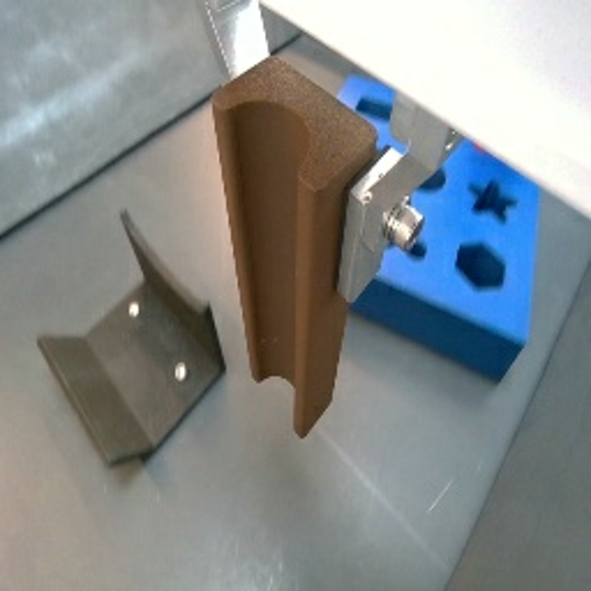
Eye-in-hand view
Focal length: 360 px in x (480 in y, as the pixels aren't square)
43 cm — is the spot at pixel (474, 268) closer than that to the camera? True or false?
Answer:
true
